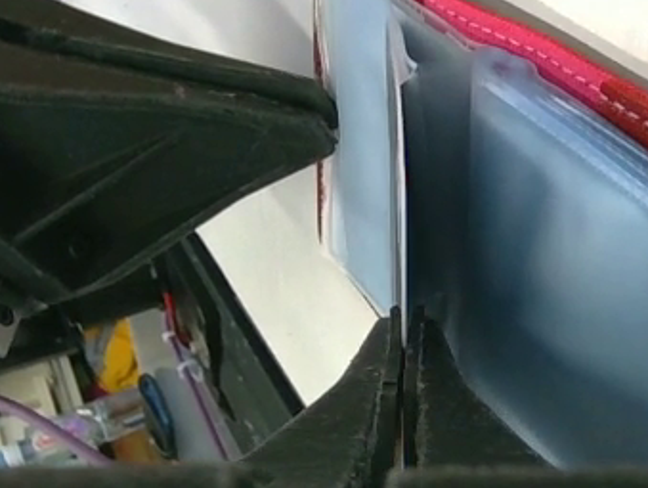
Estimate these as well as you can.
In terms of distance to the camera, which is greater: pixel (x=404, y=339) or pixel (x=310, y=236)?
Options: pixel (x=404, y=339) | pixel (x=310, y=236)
pixel (x=310, y=236)
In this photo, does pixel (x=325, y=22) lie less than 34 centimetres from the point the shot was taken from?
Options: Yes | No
Yes
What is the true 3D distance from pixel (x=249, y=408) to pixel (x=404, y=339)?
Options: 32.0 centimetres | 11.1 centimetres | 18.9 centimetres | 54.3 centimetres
32.0 centimetres
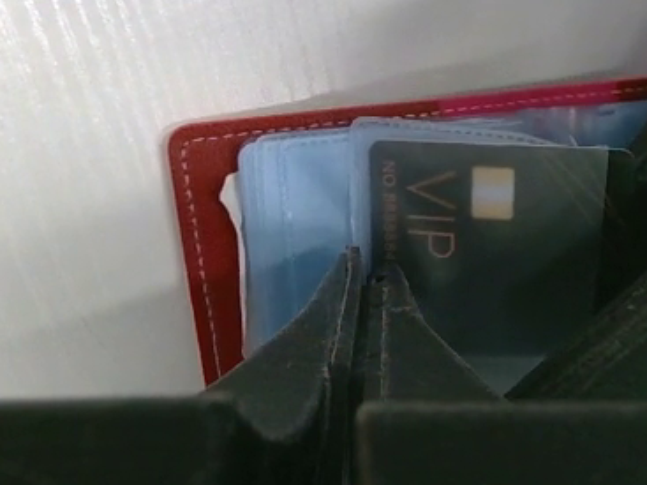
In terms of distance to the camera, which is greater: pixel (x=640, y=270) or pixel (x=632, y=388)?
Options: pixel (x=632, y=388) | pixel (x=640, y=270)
pixel (x=640, y=270)
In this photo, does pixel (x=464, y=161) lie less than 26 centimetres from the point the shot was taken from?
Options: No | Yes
Yes
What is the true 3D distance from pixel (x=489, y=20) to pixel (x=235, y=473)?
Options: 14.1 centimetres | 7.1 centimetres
14.1 centimetres
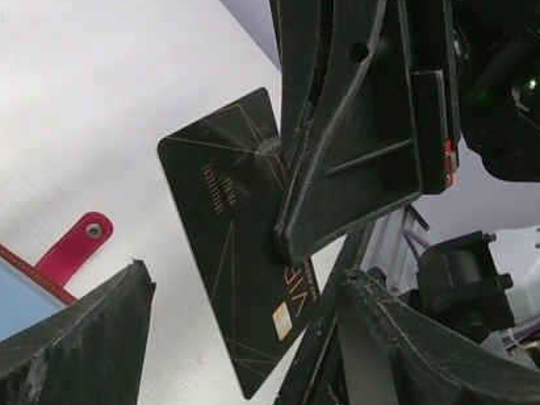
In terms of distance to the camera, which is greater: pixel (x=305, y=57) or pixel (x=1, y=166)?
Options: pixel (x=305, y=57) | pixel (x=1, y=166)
pixel (x=1, y=166)
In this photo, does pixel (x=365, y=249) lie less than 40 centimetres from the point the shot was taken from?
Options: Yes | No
No
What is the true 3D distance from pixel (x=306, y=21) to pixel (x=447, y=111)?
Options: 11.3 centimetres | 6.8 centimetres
6.8 centimetres
